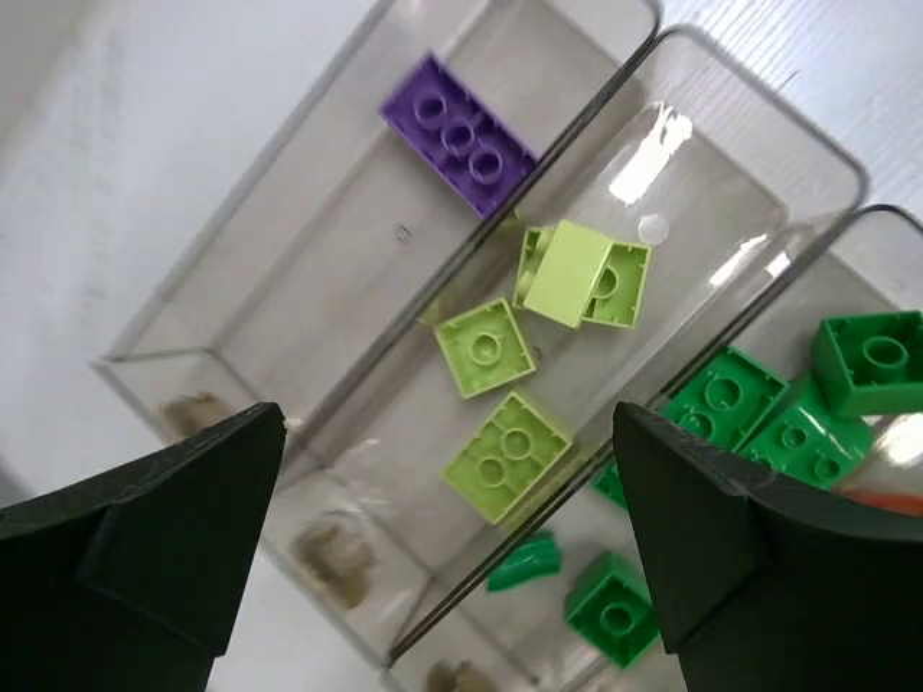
Q: To tap the bright green brick @ [571, 265] on the edge nearest to the gripper, which edge should the gripper aim for, right or left as seen by the camera?
A: Left
Q: Which direction, right or left, would the bright green brick @ [571, 265] travel in this view if relocated farther from the gripper on the same side?
A: Right
